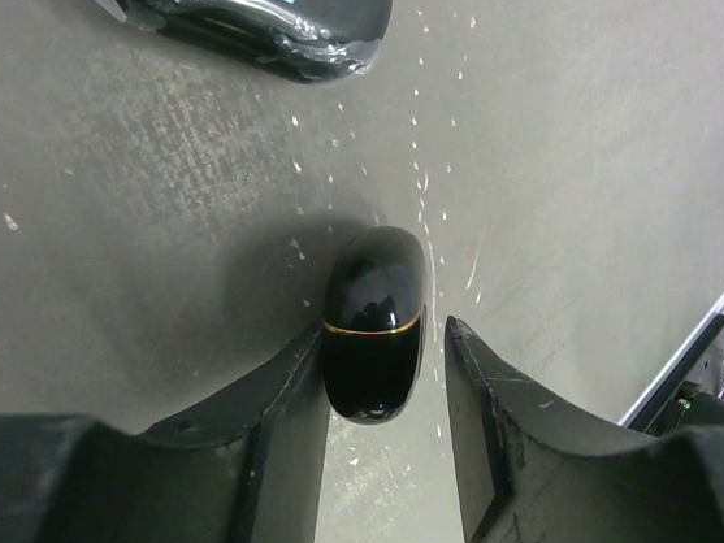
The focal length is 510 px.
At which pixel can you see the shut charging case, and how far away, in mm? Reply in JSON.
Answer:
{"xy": [374, 303], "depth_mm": 122}

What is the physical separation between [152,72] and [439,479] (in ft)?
0.593

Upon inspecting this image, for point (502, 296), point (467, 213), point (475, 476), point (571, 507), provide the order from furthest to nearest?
point (502, 296)
point (467, 213)
point (475, 476)
point (571, 507)

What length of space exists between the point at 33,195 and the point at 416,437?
5.80 inches

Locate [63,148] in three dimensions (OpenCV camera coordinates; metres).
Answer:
(-0.059, -0.024, 0.103)

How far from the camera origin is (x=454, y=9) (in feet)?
0.504

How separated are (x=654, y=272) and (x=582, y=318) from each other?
76mm

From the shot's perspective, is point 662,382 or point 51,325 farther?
point 662,382

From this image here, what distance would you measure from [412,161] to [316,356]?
2.78 inches

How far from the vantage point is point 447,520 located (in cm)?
22.1

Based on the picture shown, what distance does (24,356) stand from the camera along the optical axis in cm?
10.8

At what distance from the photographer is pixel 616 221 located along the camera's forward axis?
0.813 ft

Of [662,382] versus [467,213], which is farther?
[662,382]

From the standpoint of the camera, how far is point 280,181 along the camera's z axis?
133mm

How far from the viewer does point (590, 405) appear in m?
0.281

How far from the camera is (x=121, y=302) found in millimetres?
117

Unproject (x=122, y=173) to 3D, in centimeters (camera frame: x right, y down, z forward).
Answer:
(-5.1, -2.1, 11.0)

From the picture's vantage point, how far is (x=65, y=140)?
10.3 cm
